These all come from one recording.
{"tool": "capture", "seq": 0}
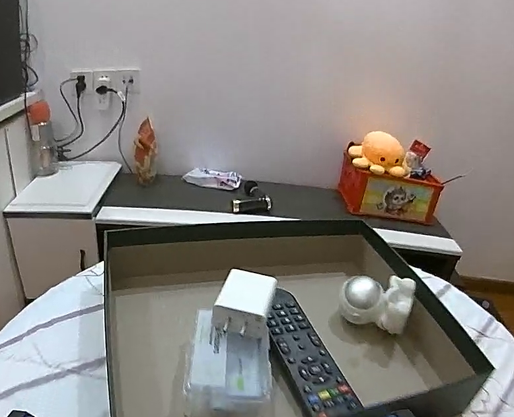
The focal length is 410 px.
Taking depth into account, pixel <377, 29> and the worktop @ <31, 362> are one hundred forty-two centimetres apart.
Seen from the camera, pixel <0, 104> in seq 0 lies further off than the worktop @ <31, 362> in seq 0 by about eighty-one centimetres.
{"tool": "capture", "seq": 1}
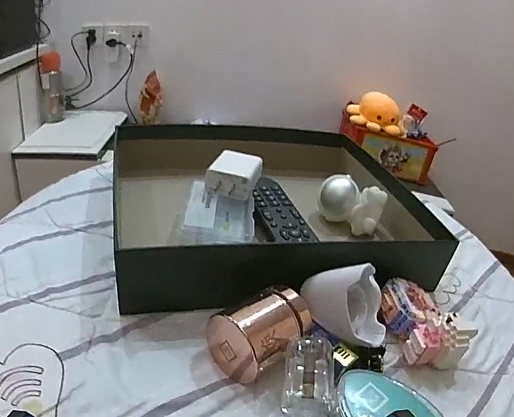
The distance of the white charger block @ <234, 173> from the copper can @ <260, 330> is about sixteen centimetres.
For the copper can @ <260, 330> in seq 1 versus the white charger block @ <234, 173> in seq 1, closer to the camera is the copper can.
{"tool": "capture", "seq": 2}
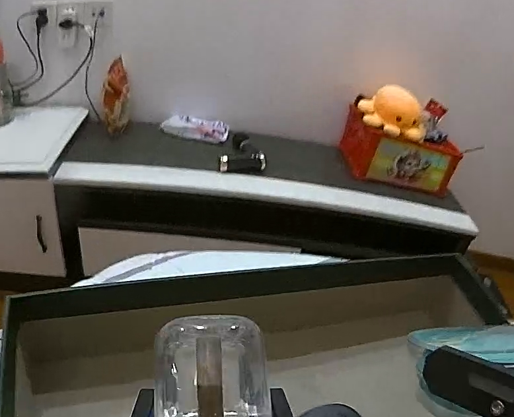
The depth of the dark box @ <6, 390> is thirteen centimetres.
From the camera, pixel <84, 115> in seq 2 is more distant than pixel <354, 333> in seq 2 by eighty-eight centimetres.
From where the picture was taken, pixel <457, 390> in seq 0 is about twenty-five centimetres away.
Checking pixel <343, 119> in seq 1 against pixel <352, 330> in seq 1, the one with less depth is pixel <352, 330> in seq 1.
